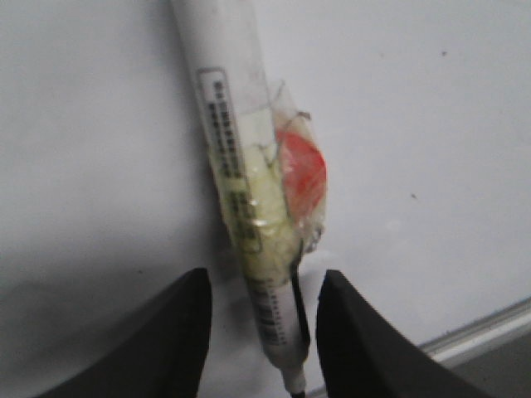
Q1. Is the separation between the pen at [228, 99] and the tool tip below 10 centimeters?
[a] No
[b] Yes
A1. b

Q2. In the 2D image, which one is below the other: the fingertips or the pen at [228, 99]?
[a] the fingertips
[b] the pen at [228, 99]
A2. a

